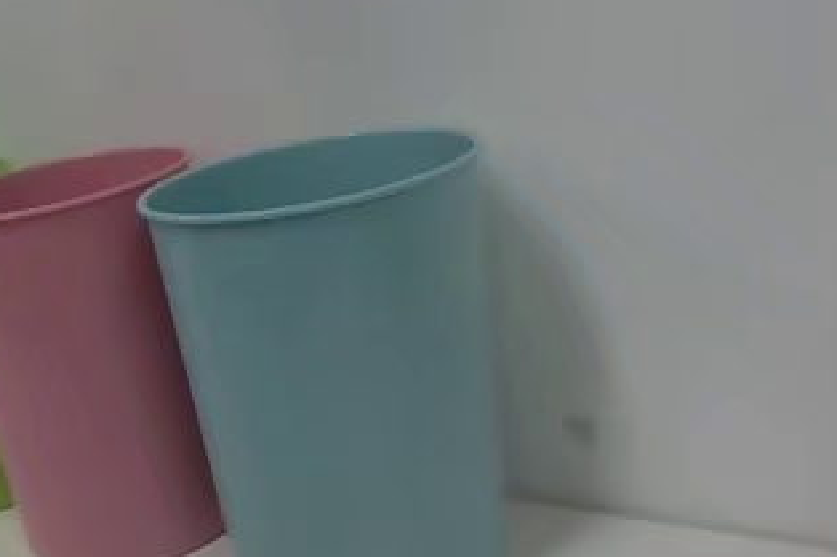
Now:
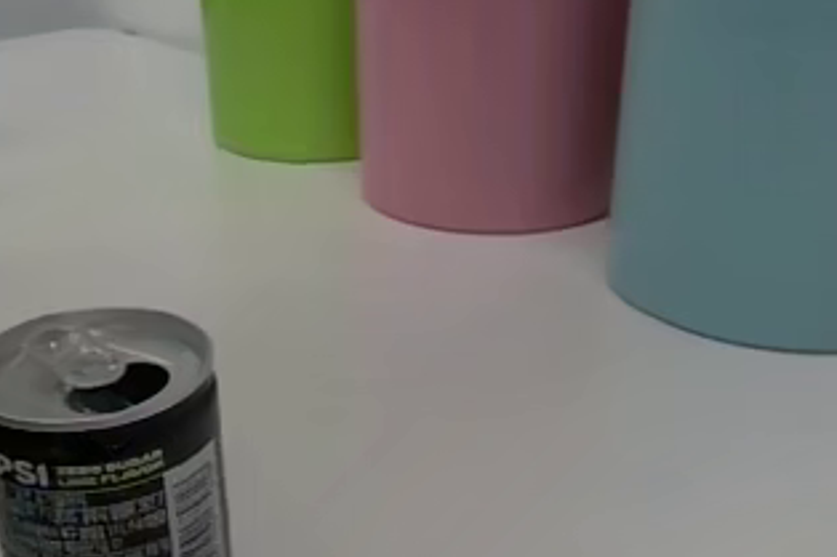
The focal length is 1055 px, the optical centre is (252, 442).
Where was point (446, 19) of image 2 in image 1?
[52, 414]
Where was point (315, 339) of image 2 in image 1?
out of view
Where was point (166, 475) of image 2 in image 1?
out of view
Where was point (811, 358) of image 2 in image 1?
out of view
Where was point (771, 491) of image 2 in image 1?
out of view
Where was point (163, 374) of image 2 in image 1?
out of view
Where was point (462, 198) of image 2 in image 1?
[108, 546]
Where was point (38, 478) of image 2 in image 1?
out of view
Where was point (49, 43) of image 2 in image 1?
out of view
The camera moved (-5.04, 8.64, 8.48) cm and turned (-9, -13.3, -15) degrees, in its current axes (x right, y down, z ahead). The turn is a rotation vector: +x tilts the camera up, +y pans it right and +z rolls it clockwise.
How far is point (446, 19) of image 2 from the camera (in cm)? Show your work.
Same point in image 1: (52, 414)
Lens distortion: small
Corrected for the turn = (52, 414) rotated by (9, 13.3, 15) degrees = (331, 230)
Disparity in y = 230 - 19 = 211 px
Pixels from centre = 230 - 442 = -212 px
Depth = (focal length × move down - pixels from centre × move ahead) / disparity = (1055 × 8.64 - (-212) × 8.48) / 211 = (9115.2 - (-1797.76)) / 211 = 10912.96 / 211 = 51.7 cm
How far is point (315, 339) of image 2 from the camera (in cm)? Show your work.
Same point in image 1: out of view, so can't triangulate
Estimated depth ≈ 45.5 cm
